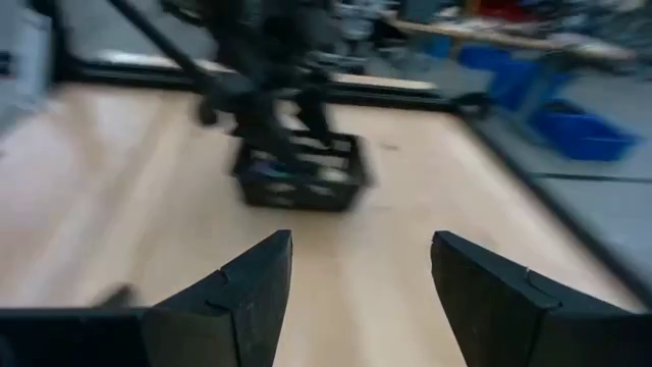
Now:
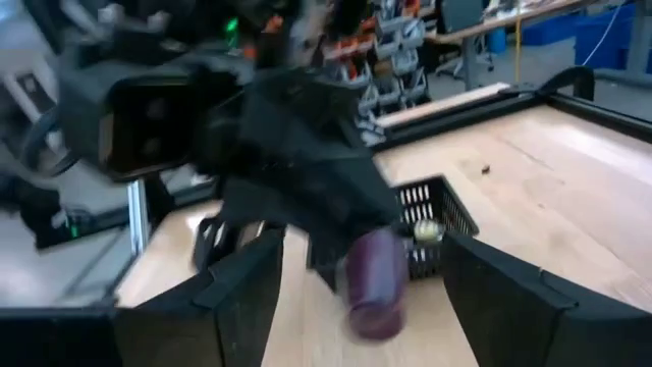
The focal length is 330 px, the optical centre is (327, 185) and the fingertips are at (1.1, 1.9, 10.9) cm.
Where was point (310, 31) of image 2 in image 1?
out of view
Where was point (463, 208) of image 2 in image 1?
[366, 167]
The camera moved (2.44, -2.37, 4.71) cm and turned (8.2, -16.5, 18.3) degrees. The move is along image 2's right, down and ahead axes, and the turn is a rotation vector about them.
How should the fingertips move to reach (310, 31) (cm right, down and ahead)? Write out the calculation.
In image 1: out of view, so can't triangulate
Depth by eye ≈ 14.1 cm
Right of the camera = (x − centre x) × depth ÷ focal length = (310 − 327) × 14.1 ÷ 330 = -0.7 cm
Down from the camera = (y − centre y) × depth ÷ focal length = (31 − 185) × 14.1 ÷ 330 = -6.6 cm
From the fingertips = (right, down, depth) − fingertips = (-0.7, -6.6, 14.1) − (1.1, 1.9, 10.9) = (-1.8, -8.5, 3.2) cm
Between the fingers? no
